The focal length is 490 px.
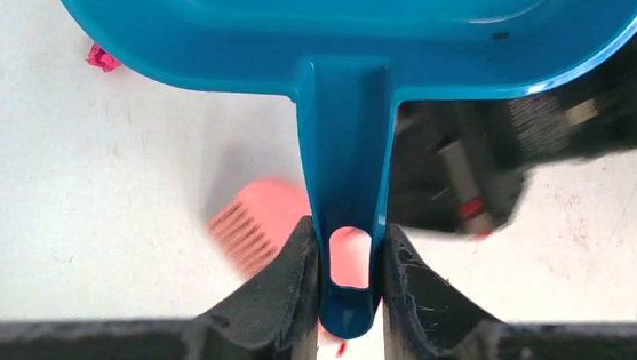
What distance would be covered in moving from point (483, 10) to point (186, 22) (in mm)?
68

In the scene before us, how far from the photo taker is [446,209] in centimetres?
23.9

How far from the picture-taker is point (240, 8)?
115 mm

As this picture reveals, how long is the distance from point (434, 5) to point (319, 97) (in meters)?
0.034

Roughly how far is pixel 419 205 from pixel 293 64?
6.43 inches

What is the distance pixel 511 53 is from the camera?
0.101 m

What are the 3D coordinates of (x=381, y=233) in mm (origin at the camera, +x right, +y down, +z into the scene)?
(15, 13, 117)

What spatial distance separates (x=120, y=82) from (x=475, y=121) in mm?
326

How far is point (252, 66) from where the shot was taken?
0.341 feet

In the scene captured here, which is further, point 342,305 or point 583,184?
point 583,184

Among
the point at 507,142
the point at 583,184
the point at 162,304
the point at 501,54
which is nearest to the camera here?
the point at 501,54

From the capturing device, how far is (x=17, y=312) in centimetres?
39.5

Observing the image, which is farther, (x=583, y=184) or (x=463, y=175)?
(x=583, y=184)

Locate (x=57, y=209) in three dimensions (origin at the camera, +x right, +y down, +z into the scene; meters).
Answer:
(-0.207, 0.024, 0.410)

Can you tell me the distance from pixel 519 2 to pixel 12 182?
42.3cm

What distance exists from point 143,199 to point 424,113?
272 mm

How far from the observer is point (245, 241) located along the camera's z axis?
373 mm

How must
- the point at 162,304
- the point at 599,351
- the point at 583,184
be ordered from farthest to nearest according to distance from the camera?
the point at 583,184
the point at 162,304
the point at 599,351

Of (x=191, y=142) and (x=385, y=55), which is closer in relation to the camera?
(x=385, y=55)

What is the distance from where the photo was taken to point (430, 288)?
0.091m

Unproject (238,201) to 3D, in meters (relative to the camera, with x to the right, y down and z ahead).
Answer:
(-0.058, 0.016, 0.367)

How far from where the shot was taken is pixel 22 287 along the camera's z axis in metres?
0.399

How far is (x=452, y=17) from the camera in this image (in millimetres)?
110
